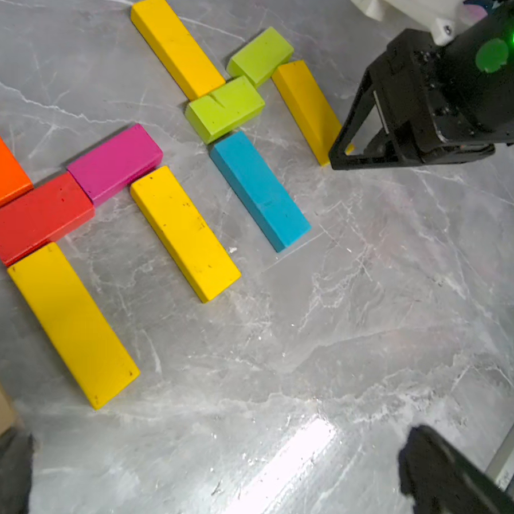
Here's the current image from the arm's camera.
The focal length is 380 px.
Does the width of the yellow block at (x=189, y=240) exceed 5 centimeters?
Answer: no
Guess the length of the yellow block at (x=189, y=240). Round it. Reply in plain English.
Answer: Along its longest axis, the yellow block at (x=189, y=240) measures 9 centimeters.
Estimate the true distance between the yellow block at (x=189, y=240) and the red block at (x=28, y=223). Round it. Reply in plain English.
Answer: Taking depth into account, the yellow block at (x=189, y=240) and the red block at (x=28, y=223) are 10 centimeters apart.
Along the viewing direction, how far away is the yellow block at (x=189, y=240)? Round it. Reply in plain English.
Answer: The depth of the yellow block at (x=189, y=240) is 26 centimeters.
